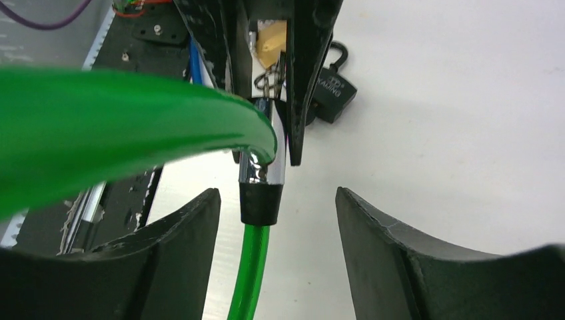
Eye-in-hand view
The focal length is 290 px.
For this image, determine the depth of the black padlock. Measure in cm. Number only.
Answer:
31.9
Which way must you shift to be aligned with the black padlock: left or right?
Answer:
right
